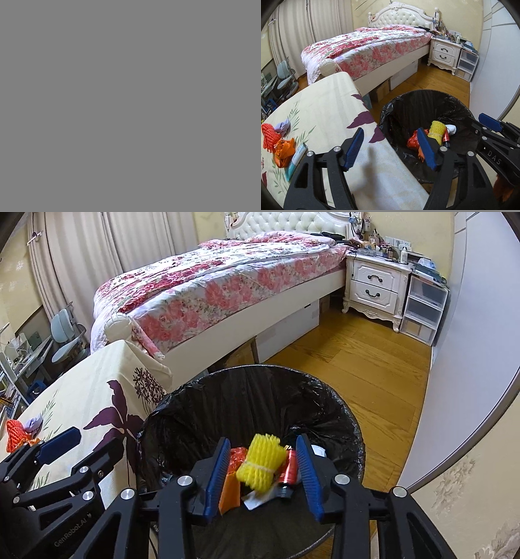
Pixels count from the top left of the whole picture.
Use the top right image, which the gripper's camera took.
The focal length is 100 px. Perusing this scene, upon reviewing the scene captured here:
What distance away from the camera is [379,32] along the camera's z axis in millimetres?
1076

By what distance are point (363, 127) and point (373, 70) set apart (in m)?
0.671

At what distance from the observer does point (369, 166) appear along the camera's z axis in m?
0.110

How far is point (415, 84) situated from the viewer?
1.291 meters

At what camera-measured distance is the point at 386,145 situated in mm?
134

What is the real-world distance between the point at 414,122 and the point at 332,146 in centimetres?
25.2

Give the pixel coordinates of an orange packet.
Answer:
[420, 152]

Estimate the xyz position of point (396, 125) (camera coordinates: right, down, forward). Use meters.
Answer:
(0.015, 0.058, 0.270)

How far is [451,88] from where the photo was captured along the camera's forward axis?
4.055 ft

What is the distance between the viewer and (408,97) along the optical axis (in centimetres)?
30.1

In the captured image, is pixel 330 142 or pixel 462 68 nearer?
pixel 330 142

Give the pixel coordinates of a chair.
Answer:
(285, 77)

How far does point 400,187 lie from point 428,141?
71 millimetres

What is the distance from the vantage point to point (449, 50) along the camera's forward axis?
1.247 metres

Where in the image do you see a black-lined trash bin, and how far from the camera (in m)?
(423, 103), 0.316 m

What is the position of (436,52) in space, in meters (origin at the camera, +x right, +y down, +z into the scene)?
(0.781, -0.900, 1.413)

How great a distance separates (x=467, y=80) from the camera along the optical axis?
136.7cm

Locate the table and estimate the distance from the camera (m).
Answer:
(325, 103), 0.188 m

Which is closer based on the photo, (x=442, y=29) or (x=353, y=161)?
(x=353, y=161)

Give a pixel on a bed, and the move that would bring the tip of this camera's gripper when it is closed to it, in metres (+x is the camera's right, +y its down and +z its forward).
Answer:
(366, 45), offset (-0.176, -0.460, 0.485)

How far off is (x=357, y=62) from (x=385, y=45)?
0.983ft

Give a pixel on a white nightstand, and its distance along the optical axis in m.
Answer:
[445,53], 1.325 m

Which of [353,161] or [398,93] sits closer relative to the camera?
[353,161]
